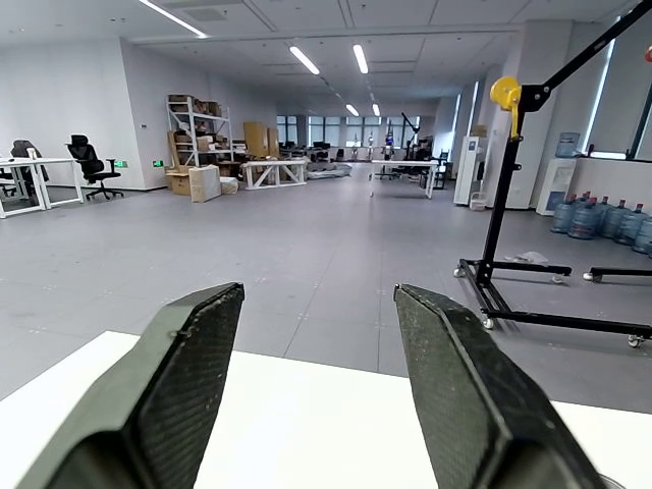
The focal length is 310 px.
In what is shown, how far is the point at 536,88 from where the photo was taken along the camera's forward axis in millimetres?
1722

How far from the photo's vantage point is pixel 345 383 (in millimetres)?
430

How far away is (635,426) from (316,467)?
39.0 cm

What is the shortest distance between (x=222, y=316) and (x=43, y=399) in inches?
19.10

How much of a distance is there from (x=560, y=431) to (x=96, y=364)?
568 mm

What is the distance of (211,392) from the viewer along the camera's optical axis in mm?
79

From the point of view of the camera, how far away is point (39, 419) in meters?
0.368

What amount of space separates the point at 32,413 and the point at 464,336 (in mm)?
527

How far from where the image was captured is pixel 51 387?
41.4 centimetres

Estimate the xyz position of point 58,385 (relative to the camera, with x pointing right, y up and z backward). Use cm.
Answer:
(-36.3, -16.1, -41.8)

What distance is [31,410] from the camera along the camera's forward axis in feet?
1.242

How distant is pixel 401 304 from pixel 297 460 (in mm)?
307

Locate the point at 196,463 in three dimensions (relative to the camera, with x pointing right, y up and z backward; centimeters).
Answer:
(-3.0, -4.6, -7.3)

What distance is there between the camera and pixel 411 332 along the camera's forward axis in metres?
0.088

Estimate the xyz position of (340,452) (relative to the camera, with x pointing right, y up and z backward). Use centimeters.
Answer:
(1.6, -20.3, -33.8)

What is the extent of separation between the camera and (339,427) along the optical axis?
0.367m

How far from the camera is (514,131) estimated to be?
70.64 inches
